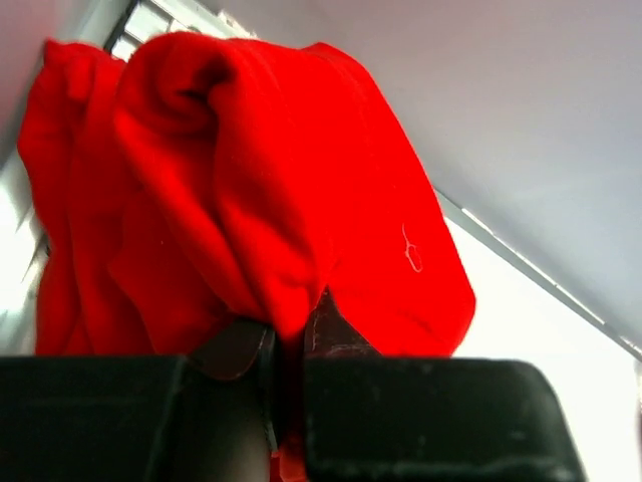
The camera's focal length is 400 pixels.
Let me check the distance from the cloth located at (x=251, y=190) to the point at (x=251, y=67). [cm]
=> 3.4
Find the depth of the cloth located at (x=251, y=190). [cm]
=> 10.0
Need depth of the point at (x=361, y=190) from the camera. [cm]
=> 17.0
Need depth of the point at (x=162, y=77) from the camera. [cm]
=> 10.4
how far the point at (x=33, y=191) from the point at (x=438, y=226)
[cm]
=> 19.4
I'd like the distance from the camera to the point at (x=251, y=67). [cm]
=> 10.4
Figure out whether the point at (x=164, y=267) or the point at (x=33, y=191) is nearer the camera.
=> point at (x=164, y=267)
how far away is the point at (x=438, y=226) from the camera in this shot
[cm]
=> 20.8
